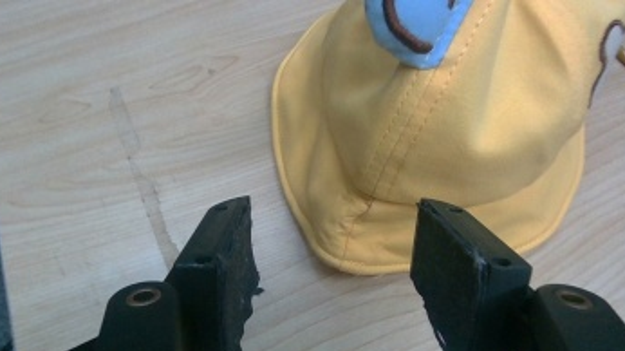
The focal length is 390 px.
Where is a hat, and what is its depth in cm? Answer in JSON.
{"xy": [448, 136], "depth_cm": 14.3}
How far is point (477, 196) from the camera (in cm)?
16.7
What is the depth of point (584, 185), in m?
0.224
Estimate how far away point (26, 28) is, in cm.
27.8
